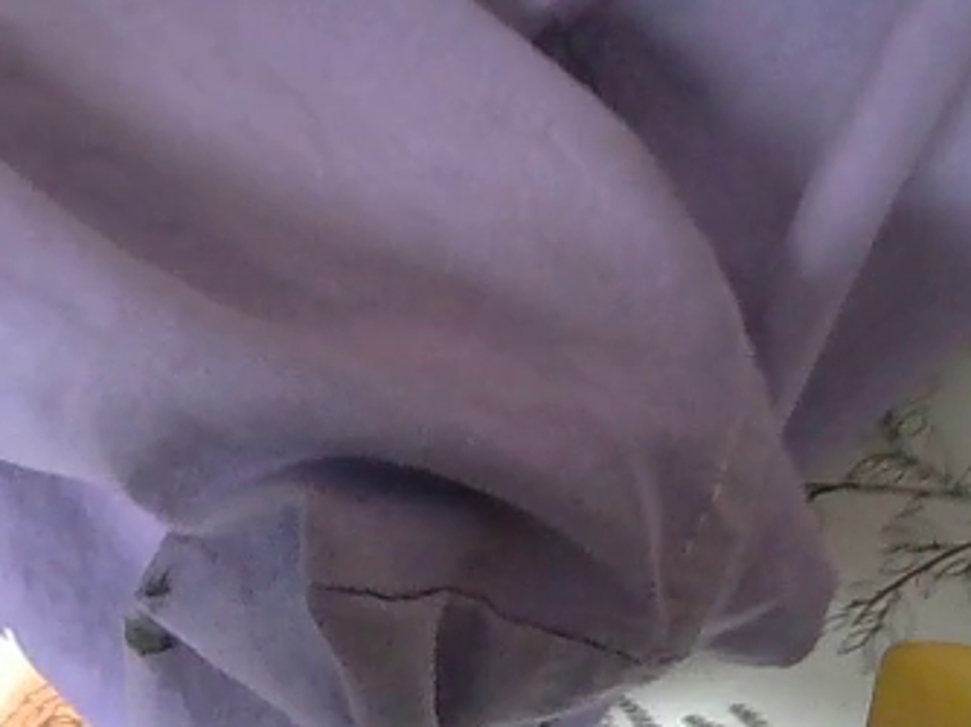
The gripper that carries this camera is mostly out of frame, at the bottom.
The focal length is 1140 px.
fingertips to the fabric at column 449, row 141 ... right by 1.0 centimeters, up by 2.5 centimeters and forward by 7.1 centimeters
